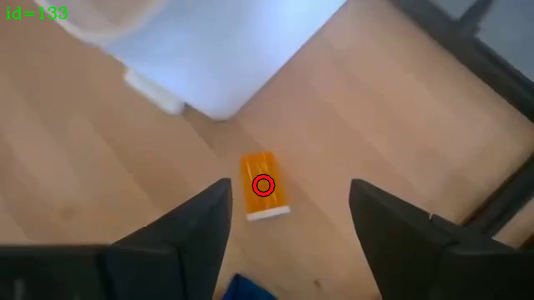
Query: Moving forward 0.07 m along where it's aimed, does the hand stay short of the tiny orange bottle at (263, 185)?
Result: Yes
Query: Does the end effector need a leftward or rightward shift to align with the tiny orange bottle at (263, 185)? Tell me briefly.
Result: Pretty sure it's left.
